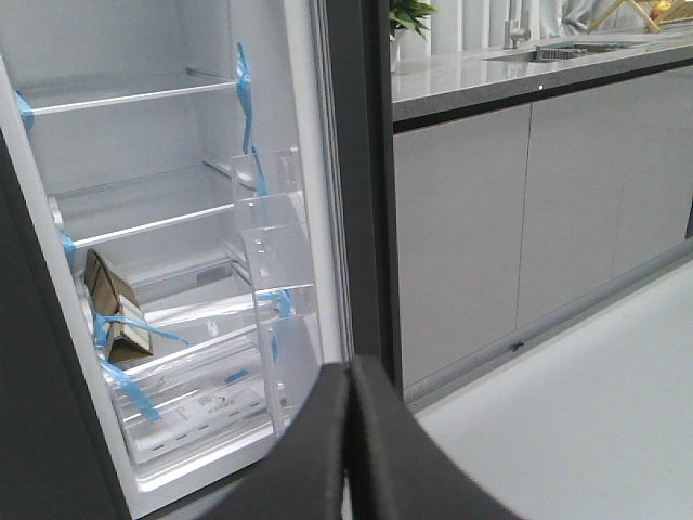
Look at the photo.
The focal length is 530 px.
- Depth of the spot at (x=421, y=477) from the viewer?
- It's 7.1 centimetres away.
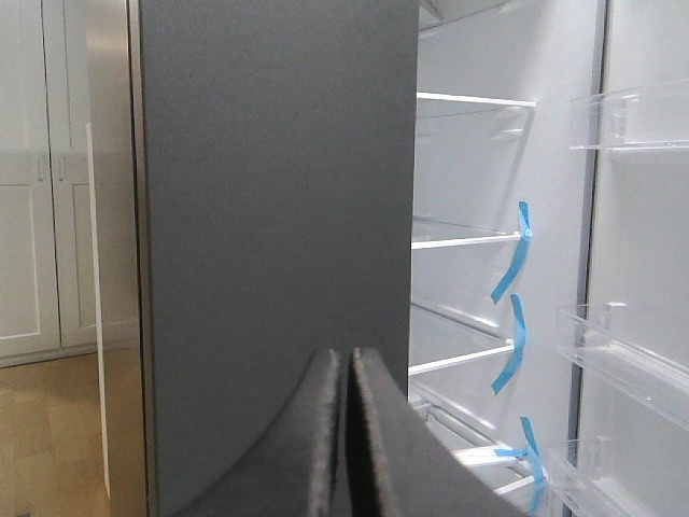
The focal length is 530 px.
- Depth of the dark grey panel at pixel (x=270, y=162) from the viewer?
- It's 67.9 centimetres away.
